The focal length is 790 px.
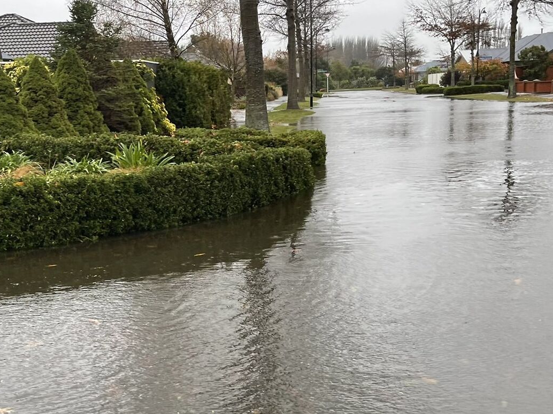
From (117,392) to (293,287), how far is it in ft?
8.34

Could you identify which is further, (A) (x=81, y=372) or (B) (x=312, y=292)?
(B) (x=312, y=292)

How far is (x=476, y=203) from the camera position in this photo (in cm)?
1077

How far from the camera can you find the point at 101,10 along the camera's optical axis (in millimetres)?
38412

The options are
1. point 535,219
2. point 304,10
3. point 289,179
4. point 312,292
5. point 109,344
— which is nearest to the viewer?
point 109,344

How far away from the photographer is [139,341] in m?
5.39

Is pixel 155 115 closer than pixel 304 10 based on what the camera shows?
Yes

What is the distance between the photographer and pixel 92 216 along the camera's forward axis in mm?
8777

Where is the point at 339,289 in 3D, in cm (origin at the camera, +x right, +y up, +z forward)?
(53, -70, 670)

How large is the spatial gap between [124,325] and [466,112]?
3143 centimetres

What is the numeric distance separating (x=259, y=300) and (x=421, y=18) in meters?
71.3

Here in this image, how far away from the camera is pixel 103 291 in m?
6.73

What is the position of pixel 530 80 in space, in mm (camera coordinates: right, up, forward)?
(20058, 9926, 64436)

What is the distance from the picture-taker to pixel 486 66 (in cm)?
7604

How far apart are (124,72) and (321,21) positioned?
132 ft

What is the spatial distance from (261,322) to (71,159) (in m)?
7.09

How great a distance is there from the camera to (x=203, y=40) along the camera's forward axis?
5257cm

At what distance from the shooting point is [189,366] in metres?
4.92

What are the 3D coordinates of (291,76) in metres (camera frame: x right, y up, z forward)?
(0.74, 6.53, 40.18)

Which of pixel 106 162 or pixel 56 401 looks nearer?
pixel 56 401

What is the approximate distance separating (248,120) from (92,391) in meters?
15.4

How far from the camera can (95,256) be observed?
8131mm

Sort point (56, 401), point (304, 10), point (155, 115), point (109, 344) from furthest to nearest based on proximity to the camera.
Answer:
point (304, 10) > point (155, 115) > point (109, 344) > point (56, 401)
